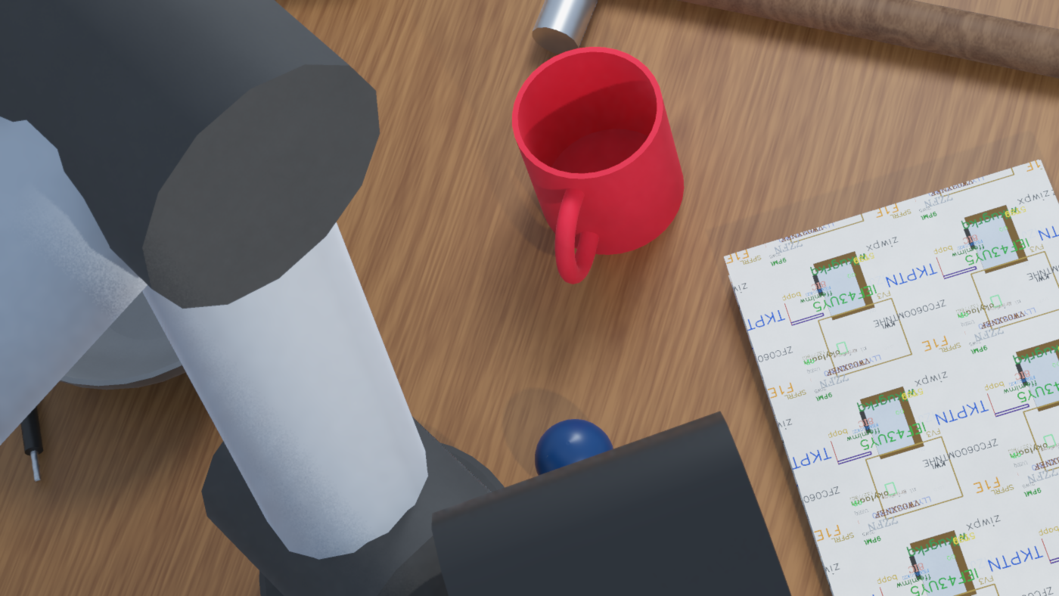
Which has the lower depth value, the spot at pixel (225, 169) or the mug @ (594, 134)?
Closer: the spot at pixel (225, 169)
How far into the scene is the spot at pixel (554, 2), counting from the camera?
About 136 cm.
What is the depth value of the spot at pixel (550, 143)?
It's roughly 132 cm from the lens.
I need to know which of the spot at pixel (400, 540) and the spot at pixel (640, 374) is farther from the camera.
The spot at pixel (640, 374) is the farther one.
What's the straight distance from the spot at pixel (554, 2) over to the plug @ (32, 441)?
Best guess: 36 cm.
